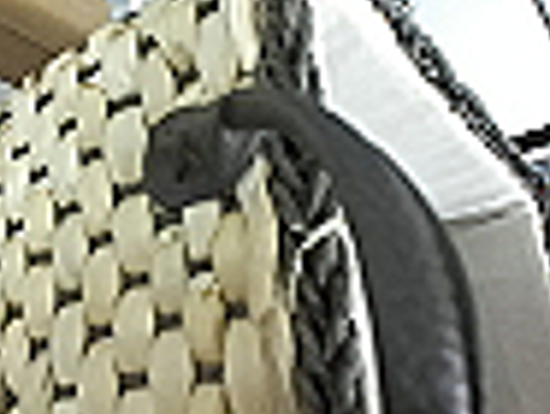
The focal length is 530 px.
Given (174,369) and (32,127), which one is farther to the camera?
(32,127)

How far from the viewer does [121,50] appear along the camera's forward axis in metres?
0.178

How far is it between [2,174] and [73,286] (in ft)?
0.241

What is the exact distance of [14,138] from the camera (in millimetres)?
202

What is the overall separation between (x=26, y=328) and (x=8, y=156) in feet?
0.242

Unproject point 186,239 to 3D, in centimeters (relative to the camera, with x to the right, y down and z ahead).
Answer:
(-2.3, 0.8, 13.5)

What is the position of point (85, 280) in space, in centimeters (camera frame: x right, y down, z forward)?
(-5.7, 2.2, 15.4)

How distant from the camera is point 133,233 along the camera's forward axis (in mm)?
147

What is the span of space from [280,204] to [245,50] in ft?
0.161

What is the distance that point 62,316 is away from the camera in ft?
0.514

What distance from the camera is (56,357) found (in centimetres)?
15.4

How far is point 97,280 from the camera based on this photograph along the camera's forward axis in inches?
5.94

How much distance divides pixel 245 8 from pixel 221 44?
12 mm

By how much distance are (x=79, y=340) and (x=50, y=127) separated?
0.273 ft

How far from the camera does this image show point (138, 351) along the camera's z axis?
135 millimetres

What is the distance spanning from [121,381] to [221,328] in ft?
0.117

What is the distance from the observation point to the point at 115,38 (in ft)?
0.599

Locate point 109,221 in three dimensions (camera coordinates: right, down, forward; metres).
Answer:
(-0.049, 0.004, 0.155)

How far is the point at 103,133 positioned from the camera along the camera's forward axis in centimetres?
17.1
